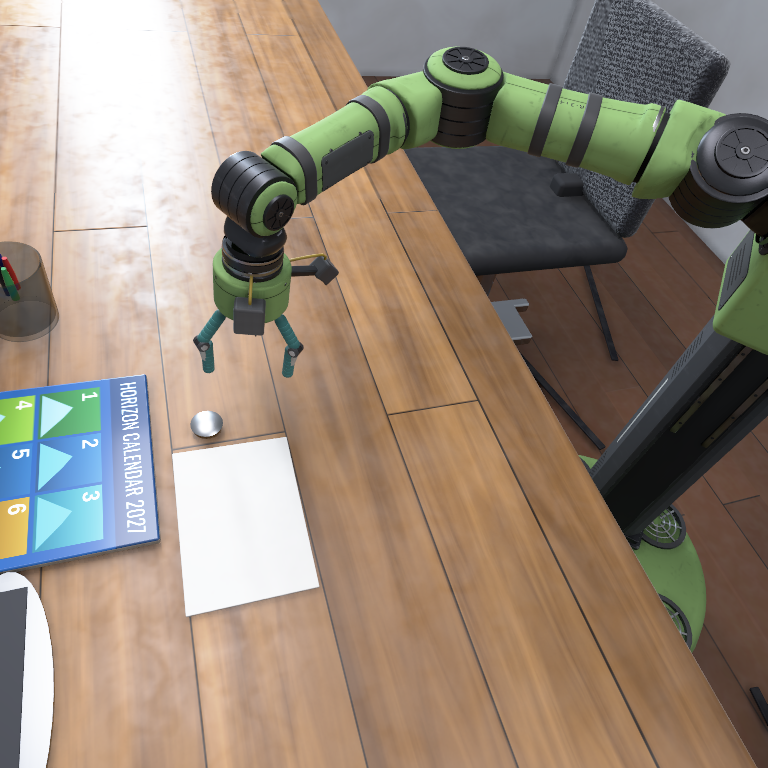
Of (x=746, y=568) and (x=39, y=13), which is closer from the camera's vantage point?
(x=39, y=13)

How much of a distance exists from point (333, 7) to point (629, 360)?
7.033 ft

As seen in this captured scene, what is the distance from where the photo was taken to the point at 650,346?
211.7 cm

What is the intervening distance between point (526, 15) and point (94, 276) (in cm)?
306.5

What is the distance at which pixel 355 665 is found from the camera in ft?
2.011

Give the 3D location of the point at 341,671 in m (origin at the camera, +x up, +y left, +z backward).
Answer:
(-0.291, 0.043, -0.607)

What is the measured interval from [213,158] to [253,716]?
3.153ft

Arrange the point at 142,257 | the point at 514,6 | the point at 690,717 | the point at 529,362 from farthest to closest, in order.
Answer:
the point at 514,6 → the point at 529,362 → the point at 142,257 → the point at 690,717

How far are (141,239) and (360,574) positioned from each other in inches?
25.52

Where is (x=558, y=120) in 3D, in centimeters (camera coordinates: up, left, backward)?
(28.2, -18.7, -64.2)

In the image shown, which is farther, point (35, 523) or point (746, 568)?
point (746, 568)

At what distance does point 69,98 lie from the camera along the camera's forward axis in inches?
47.16

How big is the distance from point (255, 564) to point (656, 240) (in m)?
2.436

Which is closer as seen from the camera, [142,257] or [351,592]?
[351,592]

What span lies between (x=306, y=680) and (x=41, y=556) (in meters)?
0.303

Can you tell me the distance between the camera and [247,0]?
164.1 cm

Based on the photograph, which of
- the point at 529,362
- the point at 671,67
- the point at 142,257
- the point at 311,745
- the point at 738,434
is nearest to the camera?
the point at 311,745

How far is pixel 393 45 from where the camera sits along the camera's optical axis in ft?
9.966

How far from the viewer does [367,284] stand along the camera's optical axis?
0.983 m

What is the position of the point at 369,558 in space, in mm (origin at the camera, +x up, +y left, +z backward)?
(-200, 17, -687)

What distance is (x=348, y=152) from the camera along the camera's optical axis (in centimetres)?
60.6

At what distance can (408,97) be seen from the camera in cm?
63.3

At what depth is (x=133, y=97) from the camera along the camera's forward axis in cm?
123.7
